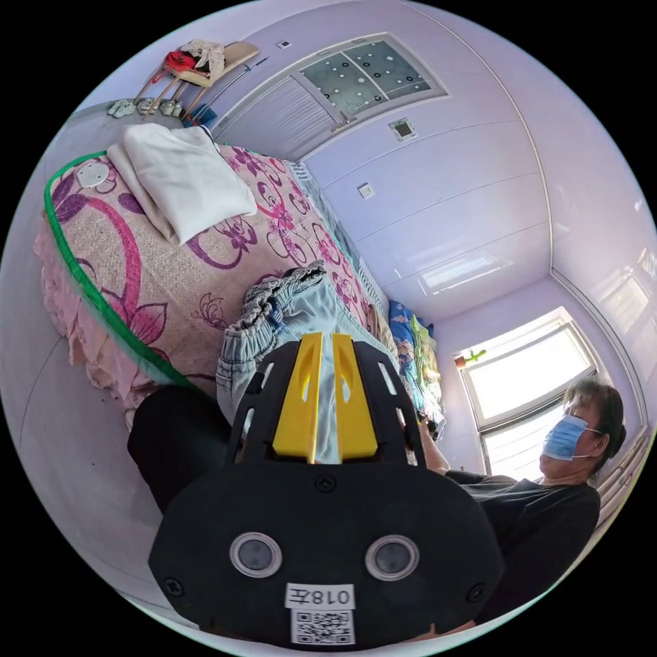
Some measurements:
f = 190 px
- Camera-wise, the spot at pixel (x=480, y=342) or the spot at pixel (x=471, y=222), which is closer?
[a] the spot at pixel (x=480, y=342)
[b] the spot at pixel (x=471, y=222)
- b
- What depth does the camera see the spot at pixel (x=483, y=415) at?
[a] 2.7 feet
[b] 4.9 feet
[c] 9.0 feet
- b
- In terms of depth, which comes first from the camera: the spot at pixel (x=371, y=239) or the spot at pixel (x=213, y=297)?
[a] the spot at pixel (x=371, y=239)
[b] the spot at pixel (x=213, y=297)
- b
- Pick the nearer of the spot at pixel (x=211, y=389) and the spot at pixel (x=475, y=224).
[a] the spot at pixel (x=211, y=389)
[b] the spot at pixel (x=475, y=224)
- a
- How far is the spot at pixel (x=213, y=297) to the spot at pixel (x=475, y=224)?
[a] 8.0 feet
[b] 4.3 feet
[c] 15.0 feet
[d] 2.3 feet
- a
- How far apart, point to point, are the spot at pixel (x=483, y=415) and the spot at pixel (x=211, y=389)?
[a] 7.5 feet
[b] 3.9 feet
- a
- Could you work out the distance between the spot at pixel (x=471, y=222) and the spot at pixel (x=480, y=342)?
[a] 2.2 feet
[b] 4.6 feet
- b
